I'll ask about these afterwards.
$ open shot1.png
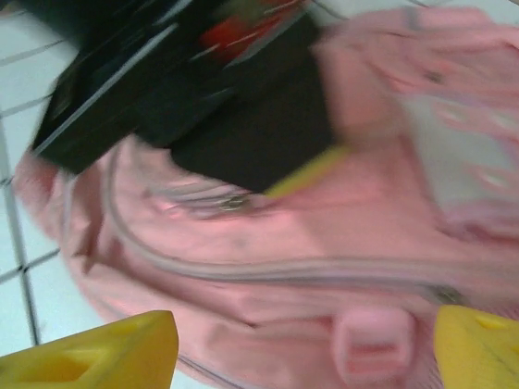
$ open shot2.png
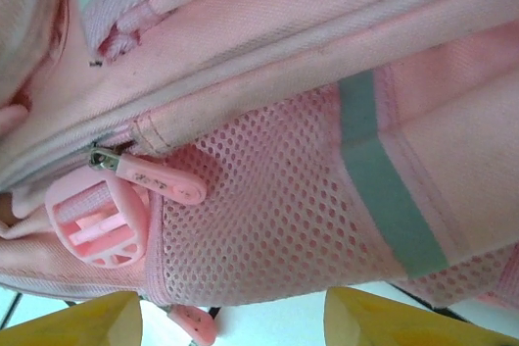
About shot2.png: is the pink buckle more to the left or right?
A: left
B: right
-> A: left
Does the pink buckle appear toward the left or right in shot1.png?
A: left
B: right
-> B: right
